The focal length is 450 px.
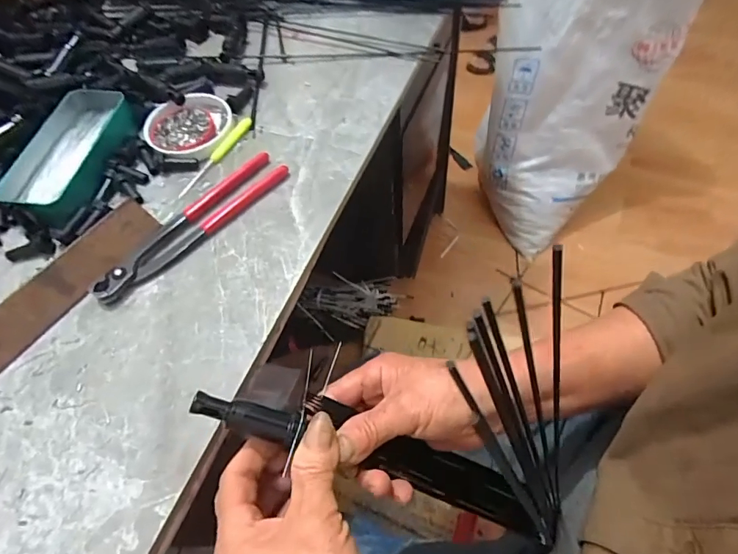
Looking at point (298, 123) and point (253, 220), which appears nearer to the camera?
point (253, 220)

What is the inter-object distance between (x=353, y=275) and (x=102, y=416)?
783mm

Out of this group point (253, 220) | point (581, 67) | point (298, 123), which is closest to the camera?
point (253, 220)

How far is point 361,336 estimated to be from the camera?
1236 millimetres

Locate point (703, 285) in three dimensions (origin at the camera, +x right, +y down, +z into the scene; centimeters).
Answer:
(24.6, 0.6, 31.7)

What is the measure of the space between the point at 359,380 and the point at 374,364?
0.015 m

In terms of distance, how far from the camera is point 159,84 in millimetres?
514

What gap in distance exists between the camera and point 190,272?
0.404 m

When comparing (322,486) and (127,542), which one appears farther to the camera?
(127,542)

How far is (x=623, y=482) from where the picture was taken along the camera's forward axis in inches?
10.37

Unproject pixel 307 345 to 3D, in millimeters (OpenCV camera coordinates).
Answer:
(-164, 185, 1216)

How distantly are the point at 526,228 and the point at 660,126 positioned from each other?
2.967 feet

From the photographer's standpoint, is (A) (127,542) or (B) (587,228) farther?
(B) (587,228)

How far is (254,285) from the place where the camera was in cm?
39.1

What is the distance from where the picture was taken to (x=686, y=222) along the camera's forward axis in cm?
137.7

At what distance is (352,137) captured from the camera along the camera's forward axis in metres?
0.476

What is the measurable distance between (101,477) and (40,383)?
0.328 feet

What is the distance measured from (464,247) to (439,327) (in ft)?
0.891

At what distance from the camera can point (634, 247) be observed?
1.288 m

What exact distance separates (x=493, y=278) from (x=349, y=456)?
1078 mm

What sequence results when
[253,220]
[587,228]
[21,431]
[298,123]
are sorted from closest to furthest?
[21,431] < [253,220] < [298,123] < [587,228]

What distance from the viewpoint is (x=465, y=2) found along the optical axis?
60.3 centimetres

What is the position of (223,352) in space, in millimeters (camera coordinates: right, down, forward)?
(-115, 60, 362)
